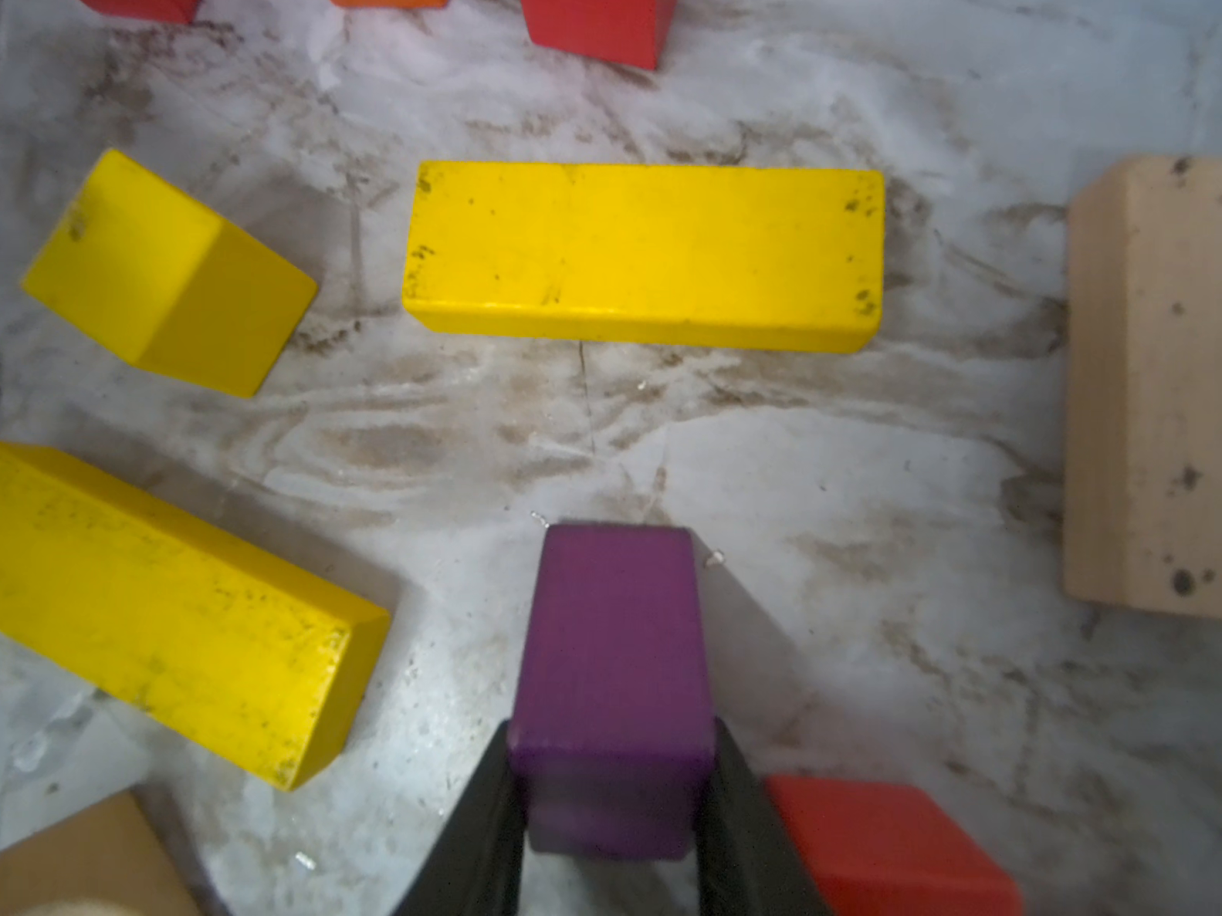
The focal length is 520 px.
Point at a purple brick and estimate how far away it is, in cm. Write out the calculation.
Location: (614, 708)
Opposite edges: (517, 689), (708, 695)
Apparent span = √((708 − 517)² + (695 − 689)²) = 191 px
True span ≈ 2.9 cm
Distance = focal length × true span / apparent span = 520 × 2.9 / 191 = 7.9 cm
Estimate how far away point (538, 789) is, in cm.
7.9
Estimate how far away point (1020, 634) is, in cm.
9.7
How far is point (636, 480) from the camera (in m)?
0.11
